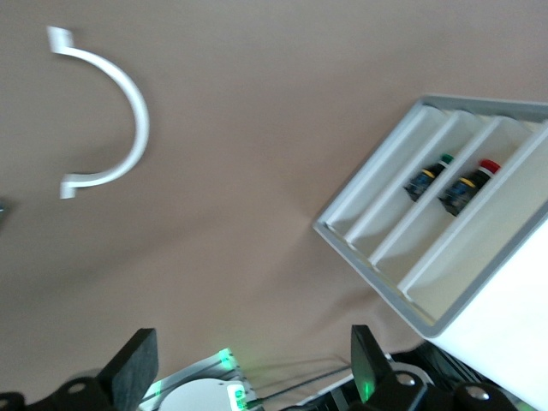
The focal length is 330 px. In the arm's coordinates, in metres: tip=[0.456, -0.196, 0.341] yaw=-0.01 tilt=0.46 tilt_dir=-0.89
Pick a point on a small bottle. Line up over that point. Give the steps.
Small bottle: pixel (466, 184)
Going straight down, the gripper lands at: (193, 154)
Error right in the image ≈ 0.317 m
Error up in the image ≈ -0.026 m
Image right, in the arm's axes = (cos(yaw), sin(yaw)) = (cos(-0.01), sin(-0.01)) = (1.000, -0.010)
Image up, in the arm's axes = (-sin(yaw), cos(yaw)) = (0.010, 1.000)
Move = error right × image right + error up × image up = 0.317 × (1.000, -0.010) + (-0.026) × (0.010, 1.000) = (0.317, -0.029) m
Target = tip + move = (0.456, -0.196) + (0.317, -0.029) = (0.773, -0.225) m
Distance to move = √(0.317² + (-0.029)²) = 0.318 m
Lined up already (within 0.02 m)? 0.318 ≥ 0.02, so no
